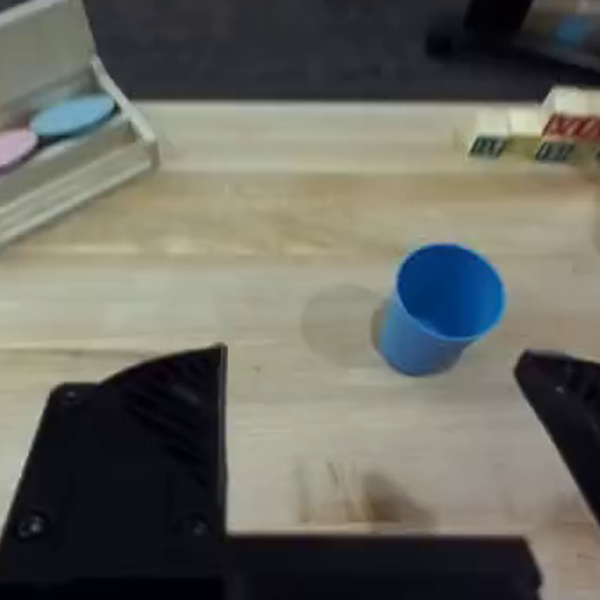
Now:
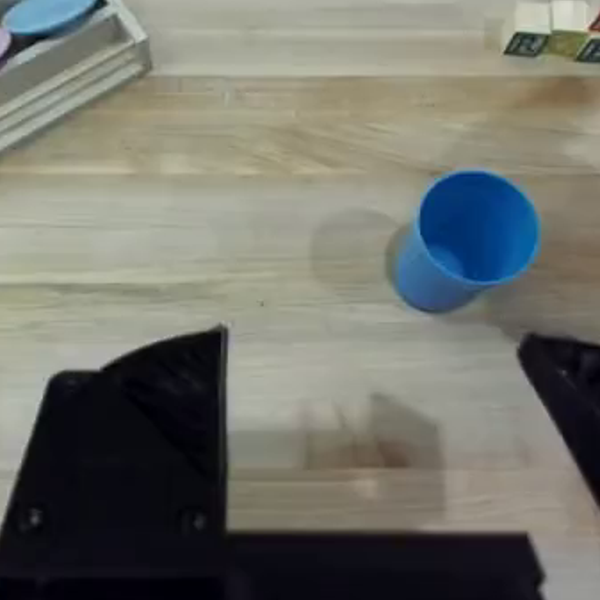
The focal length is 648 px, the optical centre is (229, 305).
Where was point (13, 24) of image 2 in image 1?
[39, 126]
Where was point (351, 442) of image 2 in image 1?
[345, 497]
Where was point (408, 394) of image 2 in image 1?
[395, 451]
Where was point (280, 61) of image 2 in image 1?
[274, 159]
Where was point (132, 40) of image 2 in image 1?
[143, 141]
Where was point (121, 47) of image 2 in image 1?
[134, 146]
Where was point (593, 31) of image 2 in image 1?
[545, 135]
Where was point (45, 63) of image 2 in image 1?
[65, 159]
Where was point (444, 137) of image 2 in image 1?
[420, 223]
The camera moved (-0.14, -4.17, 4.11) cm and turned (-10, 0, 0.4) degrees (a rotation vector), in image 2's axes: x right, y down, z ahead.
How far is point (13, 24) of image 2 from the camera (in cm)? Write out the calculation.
Match in image 1: (39, 126)
Lens distortion: small
Without the rotation = (39, 126) rotated by (10, 0, -0.4) degrees = (24, -2)
Disparity in y = -2 - 24 = -26 px
Pixels from centre = -2 - 305 = -307 px
Depth = (focal length * move down - pixels from centre * move ahead) / disparity = (648 * (-4.17) - (-307) * 4.11) / (-26) = (-2702.16 - (-1261.77)) / (-26) = -1440.39 / (-26) = 55.4 cm
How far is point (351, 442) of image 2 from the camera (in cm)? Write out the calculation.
Match in image 1: (345, 497)
Lens distortion: small
Without the rotation = (345, 497) rotated by (10, 0, -0.4) degrees = (342, 378)
Disparity in y = 378 - 442 = -64 px
Pixels from centre = 378 - 305 = 73 px
Depth = (focal length * move down - pixels from centre * move ahead) / disparity = (648 * (-4.17) - 73 * 4.11) / (-64) = (-2702.16 - 300.03) / (-64) = -3002.19 / (-64) = 46.9 cm
